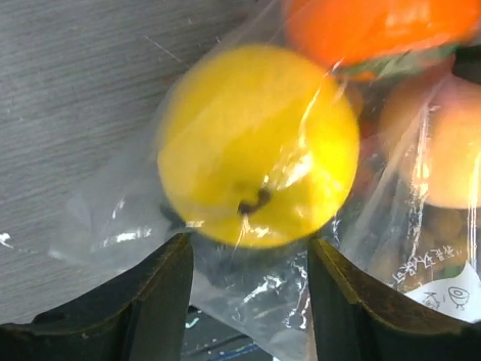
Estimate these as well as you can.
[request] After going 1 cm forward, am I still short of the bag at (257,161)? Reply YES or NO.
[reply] YES
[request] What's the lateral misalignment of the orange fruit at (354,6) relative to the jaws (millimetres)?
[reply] Roughly 38 mm to the right for the orange fruit at (354,6).
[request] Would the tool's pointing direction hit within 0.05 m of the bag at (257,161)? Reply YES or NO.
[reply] YES
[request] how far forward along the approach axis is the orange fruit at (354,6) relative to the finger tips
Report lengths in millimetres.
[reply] Something like 64 mm.
